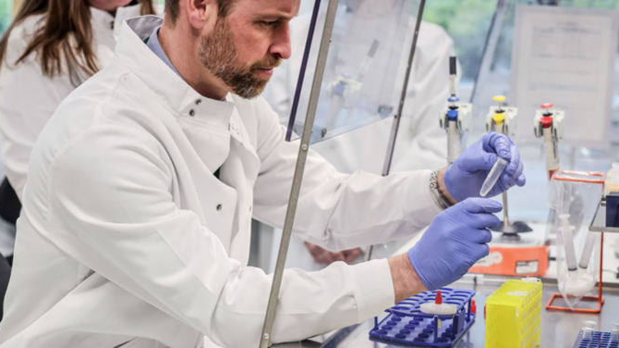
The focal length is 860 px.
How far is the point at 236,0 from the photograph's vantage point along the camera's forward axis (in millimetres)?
1347

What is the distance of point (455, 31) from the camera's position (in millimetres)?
3336

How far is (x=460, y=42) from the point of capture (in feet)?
10.8

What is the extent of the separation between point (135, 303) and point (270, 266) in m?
2.02

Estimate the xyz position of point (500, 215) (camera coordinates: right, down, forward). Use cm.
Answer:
(42, 9, 193)

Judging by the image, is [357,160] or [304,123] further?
[357,160]

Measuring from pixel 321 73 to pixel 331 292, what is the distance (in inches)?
13.2

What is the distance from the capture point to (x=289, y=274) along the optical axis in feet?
4.21

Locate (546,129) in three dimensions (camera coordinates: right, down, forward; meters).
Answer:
(0.47, -0.09, 1.74)

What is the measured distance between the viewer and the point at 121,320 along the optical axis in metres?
1.33

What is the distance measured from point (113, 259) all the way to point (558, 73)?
1425 millimetres

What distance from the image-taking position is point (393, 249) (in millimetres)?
2018

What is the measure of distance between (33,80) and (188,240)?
1.19 meters

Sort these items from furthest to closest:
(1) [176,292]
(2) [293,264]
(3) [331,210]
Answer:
(3) [331,210] → (2) [293,264] → (1) [176,292]

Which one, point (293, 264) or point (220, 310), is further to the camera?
point (293, 264)

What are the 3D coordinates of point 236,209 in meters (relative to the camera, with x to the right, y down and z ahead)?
(-0.13, 0.06, 1.54)

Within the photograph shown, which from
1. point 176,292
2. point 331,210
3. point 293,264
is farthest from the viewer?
point 331,210

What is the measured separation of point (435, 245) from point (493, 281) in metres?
0.56

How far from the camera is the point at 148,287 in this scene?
4.09ft

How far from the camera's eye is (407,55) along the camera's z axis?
1960 mm

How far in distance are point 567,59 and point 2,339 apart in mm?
1550

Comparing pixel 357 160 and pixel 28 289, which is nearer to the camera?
pixel 28 289

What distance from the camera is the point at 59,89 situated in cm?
226
